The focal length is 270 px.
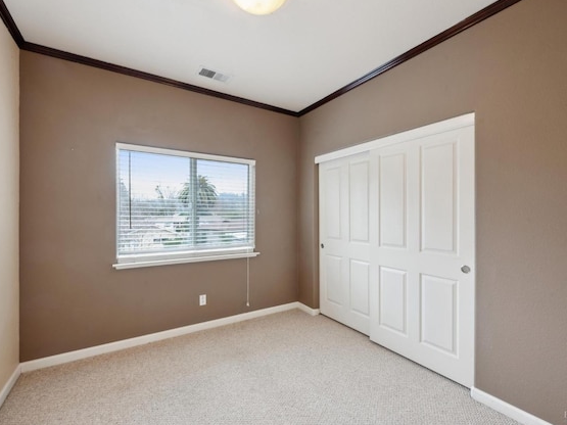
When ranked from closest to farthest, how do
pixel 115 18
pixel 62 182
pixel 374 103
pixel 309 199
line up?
pixel 115 18 < pixel 62 182 < pixel 374 103 < pixel 309 199

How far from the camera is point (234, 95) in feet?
10.9

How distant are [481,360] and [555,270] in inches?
32.3

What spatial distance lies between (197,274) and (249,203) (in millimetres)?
1082

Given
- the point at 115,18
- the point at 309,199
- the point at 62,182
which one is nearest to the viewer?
the point at 115,18

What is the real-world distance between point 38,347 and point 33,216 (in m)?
1.15

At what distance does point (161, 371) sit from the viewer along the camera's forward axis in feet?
7.56

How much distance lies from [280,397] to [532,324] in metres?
1.75

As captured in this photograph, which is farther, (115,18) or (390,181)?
(390,181)

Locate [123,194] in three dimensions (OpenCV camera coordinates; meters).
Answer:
(-1.63, -0.18, 2.69)

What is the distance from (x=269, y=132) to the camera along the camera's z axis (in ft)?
12.0

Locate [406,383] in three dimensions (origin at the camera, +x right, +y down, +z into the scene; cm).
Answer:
(97, 136, 221)

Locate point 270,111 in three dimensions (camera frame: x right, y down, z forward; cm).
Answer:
(-19, -136, 367)

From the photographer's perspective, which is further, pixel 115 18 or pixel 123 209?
pixel 123 209

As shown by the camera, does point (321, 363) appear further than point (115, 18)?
Yes

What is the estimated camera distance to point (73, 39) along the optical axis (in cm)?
221

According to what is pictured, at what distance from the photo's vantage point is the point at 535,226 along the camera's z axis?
5.88 ft

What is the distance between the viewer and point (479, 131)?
2053mm

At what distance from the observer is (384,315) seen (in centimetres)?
280

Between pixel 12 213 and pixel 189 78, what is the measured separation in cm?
202

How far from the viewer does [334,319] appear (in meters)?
3.46

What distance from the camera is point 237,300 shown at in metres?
3.39

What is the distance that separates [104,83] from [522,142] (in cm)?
348
